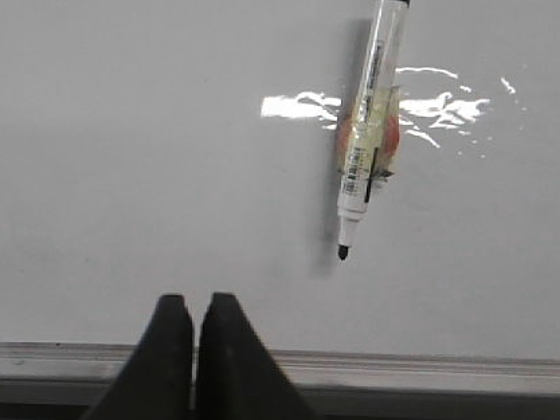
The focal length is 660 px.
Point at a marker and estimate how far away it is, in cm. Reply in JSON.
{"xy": [371, 113], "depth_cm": 31.7}
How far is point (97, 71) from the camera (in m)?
0.34
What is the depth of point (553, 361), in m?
0.35
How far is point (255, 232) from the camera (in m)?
0.35
